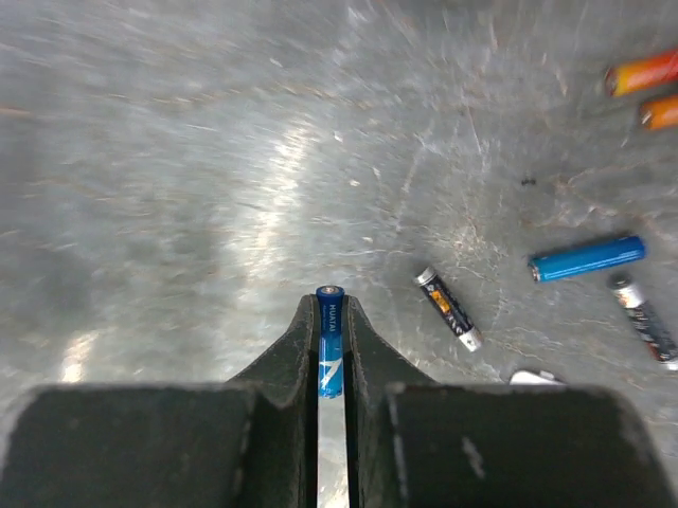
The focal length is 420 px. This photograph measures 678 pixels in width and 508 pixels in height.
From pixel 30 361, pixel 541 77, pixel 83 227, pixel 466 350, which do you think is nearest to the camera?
pixel 541 77

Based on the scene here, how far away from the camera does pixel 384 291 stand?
194 mm

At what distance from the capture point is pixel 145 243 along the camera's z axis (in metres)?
0.210

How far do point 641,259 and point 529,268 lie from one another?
4.5 cm

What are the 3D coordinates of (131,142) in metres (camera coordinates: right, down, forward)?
(-0.100, -0.055, 0.200)

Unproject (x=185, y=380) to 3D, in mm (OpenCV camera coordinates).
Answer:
(-81, 68, 222)

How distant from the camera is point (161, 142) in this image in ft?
0.649

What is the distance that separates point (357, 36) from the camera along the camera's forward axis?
0.174 metres

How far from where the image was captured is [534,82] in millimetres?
166

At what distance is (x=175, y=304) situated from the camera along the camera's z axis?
214 millimetres

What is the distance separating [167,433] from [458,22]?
0.184 metres

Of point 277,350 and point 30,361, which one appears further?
point 30,361

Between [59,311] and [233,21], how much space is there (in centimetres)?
17.8

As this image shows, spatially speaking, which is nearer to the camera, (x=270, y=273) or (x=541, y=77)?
(x=541, y=77)

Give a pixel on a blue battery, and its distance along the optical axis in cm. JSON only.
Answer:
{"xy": [329, 365], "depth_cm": 15.2}

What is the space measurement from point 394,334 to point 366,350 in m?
0.105

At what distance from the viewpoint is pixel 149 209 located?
0.674ft

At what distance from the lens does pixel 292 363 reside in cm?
8.9
